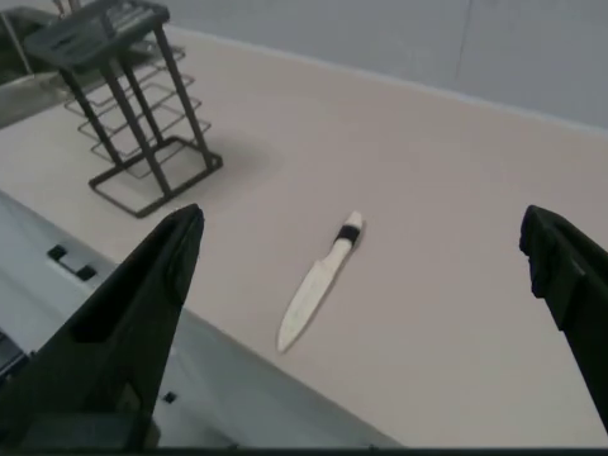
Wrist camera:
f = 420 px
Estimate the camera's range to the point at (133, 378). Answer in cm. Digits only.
8.3
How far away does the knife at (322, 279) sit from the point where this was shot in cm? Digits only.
41.7
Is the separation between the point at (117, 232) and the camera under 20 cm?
No
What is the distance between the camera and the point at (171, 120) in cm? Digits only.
67.9
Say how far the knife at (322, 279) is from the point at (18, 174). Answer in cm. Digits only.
50.3
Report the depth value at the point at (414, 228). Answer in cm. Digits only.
45.1
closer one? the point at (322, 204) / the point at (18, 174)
point at (322, 204)
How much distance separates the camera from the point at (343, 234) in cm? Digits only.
44.7
